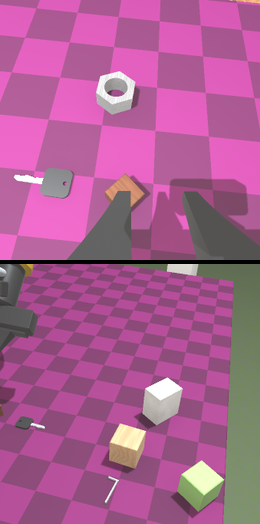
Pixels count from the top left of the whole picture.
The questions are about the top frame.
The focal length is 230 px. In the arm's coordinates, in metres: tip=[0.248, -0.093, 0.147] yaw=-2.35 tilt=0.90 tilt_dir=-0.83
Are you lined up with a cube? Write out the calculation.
Cube: at (125, 186)
Where the gripper would land if lowered vertically: (135, 219)
Gap right in the image ≈ -0.010 m
Gap up in the image ≈ 0.024 m
Image right, in the arm's axes = (cos(yaw), sin(yaw)) = (cos(-2.35), sin(-2.35)) = (-0.703, -0.711)
Image up, in the arm's axes = (-sin(yaw), cos(yaw)) = (0.711, -0.703)
Move = gap right × image right + gap up × image up = -0.010 × (-0.703, -0.711) + 0.024 × (0.711, -0.703) = (0.024, -0.010) m
Target = tip + move = (0.248, -0.093) + (0.024, -0.010) = (0.272, -0.103) m
Length of the move = √(0.024² + (-0.010)²) = 0.026 m
Lined up (within 0.02 m)? 0.026 ≥ 0.02, so no
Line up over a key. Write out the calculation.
Key: at (51, 182)
Where the gripper would land if lowered vertically: (135, 219)
Gap right in the image ≈ -0.078 m
Gap up in the image ≈ 0.030 m
Image right, in the arm's axes = (cos(yaw), sin(yaw)) = (cos(-2.35), sin(-2.35)) = (-0.703, -0.711)
Image up, in the arm's axes = (-sin(yaw), cos(yaw)) = (0.711, -0.703)
Move = gap right × image right + gap up × image up = -0.078 × (-0.703, -0.711) + 0.030 × (0.711, -0.703) = (0.076, 0.034) m
Target = tip + move = (0.248, -0.093) + (0.076, 0.034) = (0.324, -0.059) m
Length of the move = √(0.076² + 0.034²) = 0.083 m
Already lined up (within 0.02 m)? 0.083 ≥ 0.02, so no
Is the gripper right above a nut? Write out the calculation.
Nut: at (115, 84)
Where the gripper would land if lowered vertically: (135, 219)
Gap right in the image ≈ -0.022 m
Gap up in the image ≈ 0.143 m
Image right, in the arm's axes = (cos(yaw), sin(yaw)) = (cos(-2.35), sin(-2.35)) = (-0.703, -0.711)
Image up, in the arm's axes = (-sin(yaw), cos(yaw)) = (0.711, -0.703)
Move = gap right × image right + gap up × image up = -0.022 × (-0.703, -0.711) + 0.143 × (0.711, -0.703) = (0.117, -0.085) m
Target = tip + move = (0.248, -0.093) + (0.117, -0.085) = (0.365, -0.178) m
Length of the move = √(0.117² + (-0.085)²) = 0.145 m
Lined up (within 0.02 m)? 0.145 ≥ 0.02, so no
